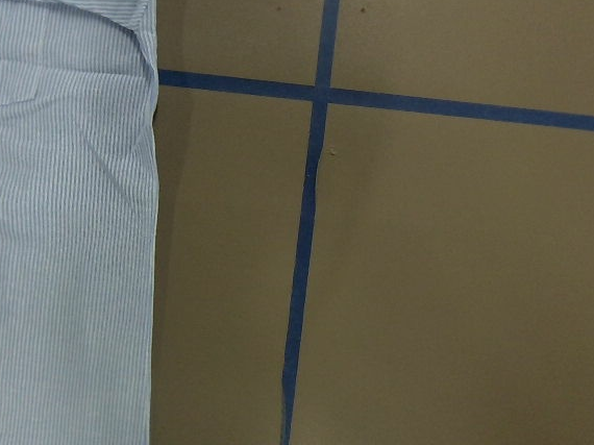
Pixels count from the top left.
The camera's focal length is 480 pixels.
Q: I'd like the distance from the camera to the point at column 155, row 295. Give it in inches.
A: 12.5in
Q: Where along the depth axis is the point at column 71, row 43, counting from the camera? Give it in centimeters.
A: 30.0cm
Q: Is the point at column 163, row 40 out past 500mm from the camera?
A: no
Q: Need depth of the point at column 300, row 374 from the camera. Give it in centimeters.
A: 32.6cm
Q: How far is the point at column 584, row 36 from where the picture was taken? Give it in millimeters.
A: 321mm
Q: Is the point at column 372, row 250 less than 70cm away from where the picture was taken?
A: yes
